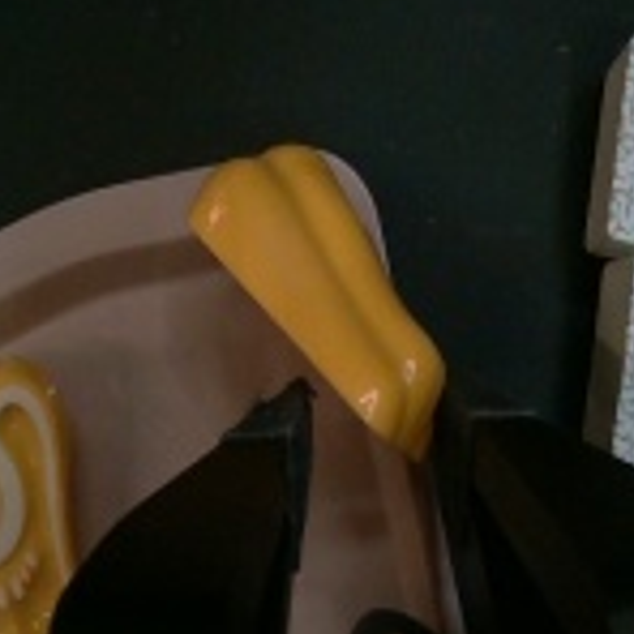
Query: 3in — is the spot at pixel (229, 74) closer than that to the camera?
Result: no
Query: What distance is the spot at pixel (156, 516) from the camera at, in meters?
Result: The spot at pixel (156, 516) sits about 0.091m away.
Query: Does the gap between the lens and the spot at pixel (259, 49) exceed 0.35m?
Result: no
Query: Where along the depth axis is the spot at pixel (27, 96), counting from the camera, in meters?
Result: It's about 0.187m away.
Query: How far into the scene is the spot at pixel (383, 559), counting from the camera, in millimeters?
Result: 175mm.
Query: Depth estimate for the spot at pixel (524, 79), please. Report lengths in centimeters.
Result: Roughly 17.9cm.
